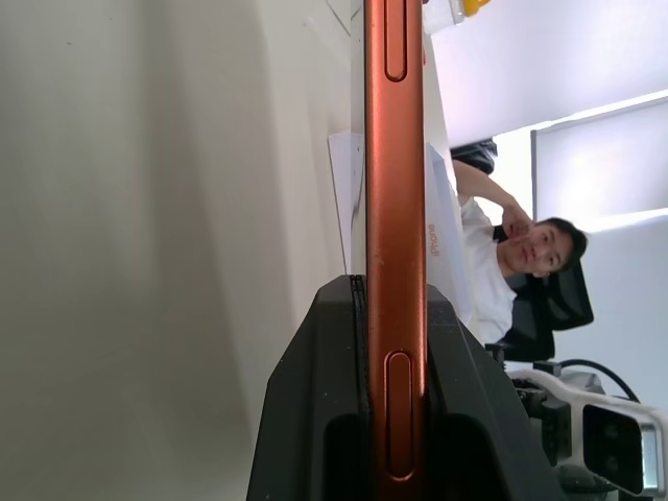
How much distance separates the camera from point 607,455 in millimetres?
234

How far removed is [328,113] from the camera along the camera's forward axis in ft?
0.734

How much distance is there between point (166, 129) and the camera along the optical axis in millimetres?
110

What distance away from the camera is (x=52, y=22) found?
3.37 inches

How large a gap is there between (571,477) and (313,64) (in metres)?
0.292

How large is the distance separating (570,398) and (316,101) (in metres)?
0.243

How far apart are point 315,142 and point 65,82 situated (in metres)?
0.126

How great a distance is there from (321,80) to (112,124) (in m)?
0.148

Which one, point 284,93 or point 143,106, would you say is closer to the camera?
point 143,106

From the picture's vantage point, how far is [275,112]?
0.553ft

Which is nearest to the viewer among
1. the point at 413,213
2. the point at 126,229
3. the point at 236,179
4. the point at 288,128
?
the point at 413,213

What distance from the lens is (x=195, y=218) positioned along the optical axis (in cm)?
11.4

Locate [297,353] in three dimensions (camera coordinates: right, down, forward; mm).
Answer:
(-6, 17, 70)

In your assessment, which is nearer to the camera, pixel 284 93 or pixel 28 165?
pixel 28 165

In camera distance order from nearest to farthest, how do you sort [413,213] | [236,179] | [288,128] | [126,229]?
[413,213]
[126,229]
[236,179]
[288,128]

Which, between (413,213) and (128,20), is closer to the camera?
(413,213)

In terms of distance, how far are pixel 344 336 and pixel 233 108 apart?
0.336ft

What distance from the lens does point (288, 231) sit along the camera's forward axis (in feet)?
0.530

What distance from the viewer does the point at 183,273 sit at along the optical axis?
4.19 inches

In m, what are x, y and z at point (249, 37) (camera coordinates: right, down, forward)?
(-0.032, -0.085, 0.160)

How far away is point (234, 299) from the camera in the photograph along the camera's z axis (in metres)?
0.124

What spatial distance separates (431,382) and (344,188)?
167 mm

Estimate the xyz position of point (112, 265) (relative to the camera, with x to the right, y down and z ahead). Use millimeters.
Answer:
(-48, 3, 88)
